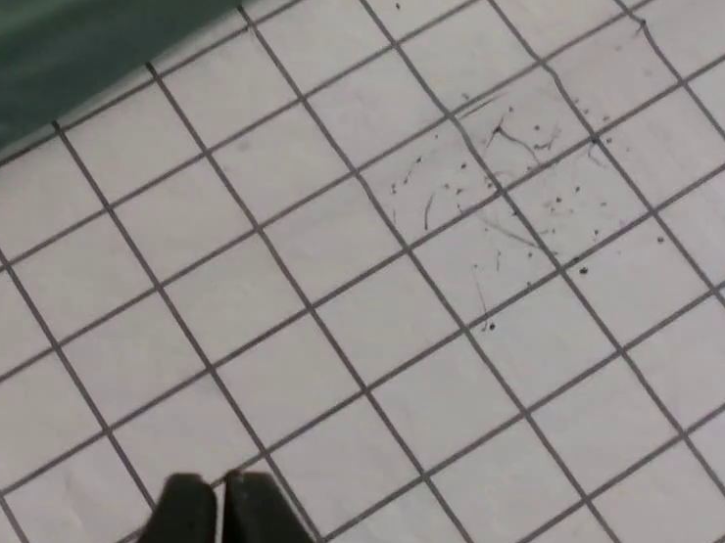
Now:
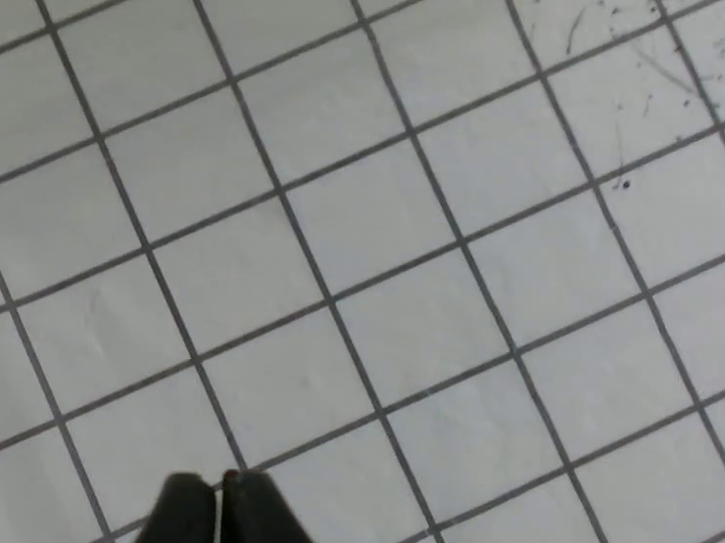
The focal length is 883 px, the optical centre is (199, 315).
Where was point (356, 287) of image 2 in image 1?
[285, 438]
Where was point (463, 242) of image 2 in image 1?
[367, 390]
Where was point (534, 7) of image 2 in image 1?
[392, 197]
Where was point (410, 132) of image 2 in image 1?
[310, 308]
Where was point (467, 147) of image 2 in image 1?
[358, 313]
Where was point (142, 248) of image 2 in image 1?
[103, 430]
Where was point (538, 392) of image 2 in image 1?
[449, 506]
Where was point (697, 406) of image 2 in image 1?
[584, 500]
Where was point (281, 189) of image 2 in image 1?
[212, 367]
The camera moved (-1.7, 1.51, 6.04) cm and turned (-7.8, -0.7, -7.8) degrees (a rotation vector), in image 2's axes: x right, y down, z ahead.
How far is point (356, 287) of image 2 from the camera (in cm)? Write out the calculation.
Same point in image 1: (285, 438)
Lens distortion: small
Corrected for the turn = (285, 438) rotated by (7.8, 0.7, 7.8) degrees = (286, 329)
Parallax in x = 286 - 356 = -70 px
Pixels from centre = 286 - 199 = 87 px
Depth = (focal length * move right - pixels from centre * move ahead) / parallax = (883 * (-1.7) - 87 * 6.04) / (-70) = (-1501.1 - 525.48) / (-70) = -2026.58 / (-70) = 29.0 cm
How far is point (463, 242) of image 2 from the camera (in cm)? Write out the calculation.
Same point in image 1: (367, 390)
Lens distortion: small
Corrected for the turn = (367, 390) rotated by (7.8, 0.7, 7.8) degrees = (374, 293)
Parallax in x = 374 - 463 = -89 px
Pixels from centre = 374 - 199 = 175 px
Depth = (focal length * move right - pixels from centre * move ahead) / parallax = (883 * (-1.7) - 175 * 6.04) / (-89) = (-1501.1 - 1057) / (-89) = -2558.1 / (-89) = 28.7 cm
